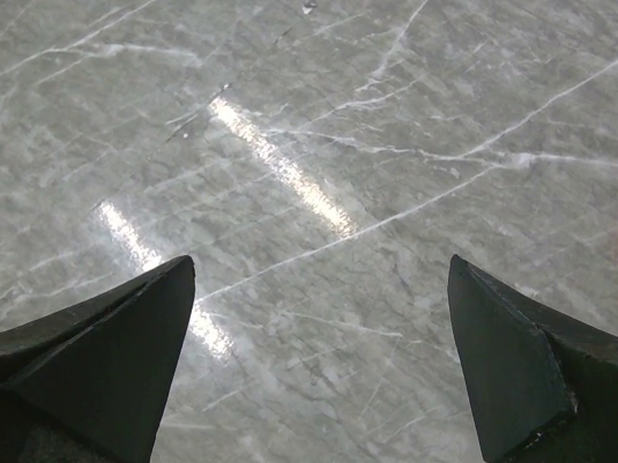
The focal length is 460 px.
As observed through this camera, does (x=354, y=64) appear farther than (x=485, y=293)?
Yes

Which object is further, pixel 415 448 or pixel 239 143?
pixel 239 143

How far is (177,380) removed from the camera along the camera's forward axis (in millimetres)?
357

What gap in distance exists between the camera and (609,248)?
12.85 inches

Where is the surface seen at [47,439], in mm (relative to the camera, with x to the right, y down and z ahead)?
(-43, 35, 79)

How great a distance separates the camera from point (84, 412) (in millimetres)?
90

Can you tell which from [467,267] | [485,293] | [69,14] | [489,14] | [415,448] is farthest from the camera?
[69,14]

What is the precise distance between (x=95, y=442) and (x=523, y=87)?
383 mm

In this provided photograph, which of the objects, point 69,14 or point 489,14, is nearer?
point 489,14

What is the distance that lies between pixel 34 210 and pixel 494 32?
0.43 meters

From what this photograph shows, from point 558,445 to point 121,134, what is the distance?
0.41 metres

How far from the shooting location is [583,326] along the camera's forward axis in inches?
3.43

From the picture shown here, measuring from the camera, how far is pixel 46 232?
40.1 cm

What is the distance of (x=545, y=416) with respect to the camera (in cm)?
7.8

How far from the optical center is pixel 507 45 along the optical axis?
37.1cm

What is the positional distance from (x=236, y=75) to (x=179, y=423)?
0.29m

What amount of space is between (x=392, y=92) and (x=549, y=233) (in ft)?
0.56

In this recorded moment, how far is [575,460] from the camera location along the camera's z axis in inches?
2.81

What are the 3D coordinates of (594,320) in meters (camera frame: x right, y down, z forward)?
(0.207, 0.065, 0.319)

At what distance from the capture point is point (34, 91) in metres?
0.43

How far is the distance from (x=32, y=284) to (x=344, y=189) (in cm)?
27.3

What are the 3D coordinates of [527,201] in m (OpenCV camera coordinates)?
(0.170, -0.023, 0.342)

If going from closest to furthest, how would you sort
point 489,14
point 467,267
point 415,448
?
point 467,267 → point 415,448 → point 489,14
